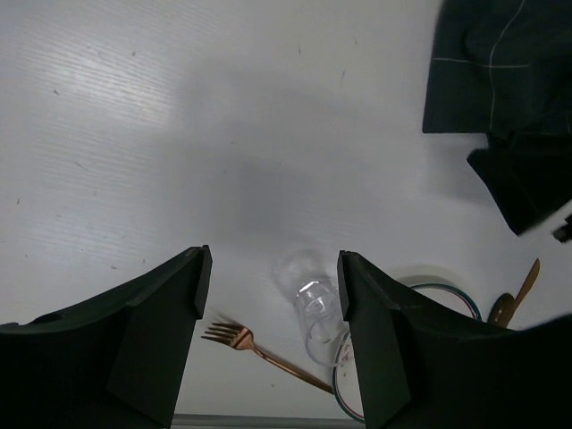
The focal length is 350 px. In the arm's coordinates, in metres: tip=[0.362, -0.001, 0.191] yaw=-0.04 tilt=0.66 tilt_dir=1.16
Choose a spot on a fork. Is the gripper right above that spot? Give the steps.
Fork: at (237, 337)
Where the gripper would land: (226, 184)
Offset right in the picture ≈ 0.006 m
Offset up in the picture ≈ -0.162 m
Picture right, in the arm's axes = (cos(yaw), sin(yaw)) = (cos(-0.04), sin(-0.04)) = (0.999, -0.040)
Picture up, in the arm's axes = (-sin(yaw), cos(yaw)) = (0.040, 0.999)
Move = offset right · picture right + offset up · picture up = 0.006 · (0.999, -0.040) + (-0.162) · (0.040, 0.999) = (0.000, -0.162) m
Target = tip + move = (0.362, -0.001) + (0.000, -0.162) = (0.362, -0.163) m
Length of the move = √(0.000² + (-0.162)²) = 0.162 m
Lined up (within 0.02 m)? 0.162 ≥ 0.02, so no
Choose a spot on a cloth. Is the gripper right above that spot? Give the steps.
Cloth: at (499, 84)
Where the gripper would land: (226, 184)
Offset right in the picture ≈ 0.254 m
Offset up in the picture ≈ 0.091 m
Picture right, in the arm's axes = (cos(yaw), sin(yaw)) = (cos(-0.04), sin(-0.04)) = (0.999, -0.040)
Picture up, in the arm's axes = (-sin(yaw), cos(yaw)) = (0.040, 0.999)
Move = offset right · picture right + offset up · picture up = 0.254 · (0.999, -0.040) + 0.091 · (0.040, 0.999) = (0.257, 0.081) m
Target = tip + move = (0.362, -0.001) + (0.257, 0.081) = (0.619, 0.080) m
Length of the move = √(0.257² + 0.081²) = 0.269 m
Lined up (within 0.02 m)? 0.269 ≥ 0.02, so no
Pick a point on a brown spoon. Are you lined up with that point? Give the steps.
Brown spoon: at (505, 307)
Where the gripper would land: (226, 184)
Offset right in the picture ≈ 0.348 m
Offset up in the picture ≈ -0.172 m
Picture right, in the arm's axes = (cos(yaw), sin(yaw)) = (cos(-0.04), sin(-0.04)) = (0.999, -0.040)
Picture up, in the arm's axes = (-sin(yaw), cos(yaw)) = (0.040, 0.999)
Move = offset right · picture right + offset up · picture up = 0.348 · (0.999, -0.040) + (-0.172) · (0.040, 0.999) = (0.341, -0.186) m
Target = tip + move = (0.362, -0.001) + (0.341, -0.186) = (0.703, -0.187) m
Length of the move = √(0.341² + (-0.186)²) = 0.388 m
Lined up (within 0.02 m)? 0.388 ≥ 0.02, so no
